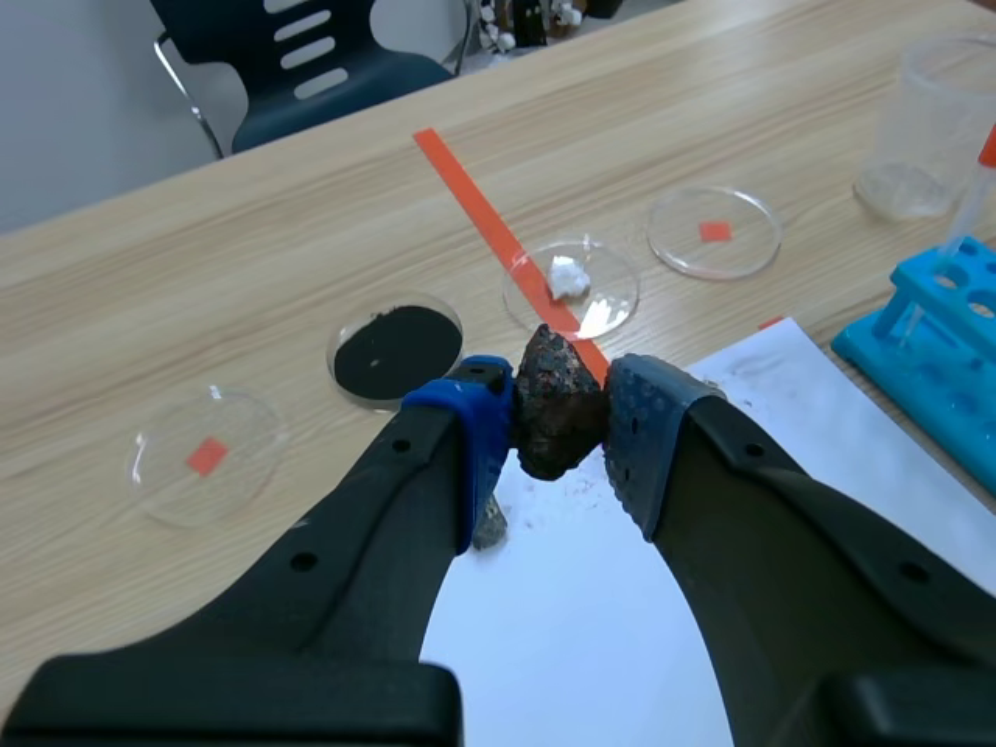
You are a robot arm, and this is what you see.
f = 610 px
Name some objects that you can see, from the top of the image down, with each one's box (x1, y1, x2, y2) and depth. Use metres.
dark blue chair: [151, 0, 453, 159], 1.120 m
clear plastic cup: [854, 36, 996, 219], 0.380 m
clear petri dish: [647, 187, 783, 280], 0.436 m
clear petri dish: [503, 233, 640, 341], 0.408 m
blue test tube rack: [831, 238, 996, 492], 0.348 m
white cotton piece: [548, 257, 591, 300], 0.403 m
clear petri dish: [327, 291, 462, 411], 0.396 m
white paper sheet: [423, 321, 996, 747], 0.291 m
clear petri dish: [129, 386, 288, 528], 0.361 m
small gray rock: [472, 495, 507, 551], 0.309 m

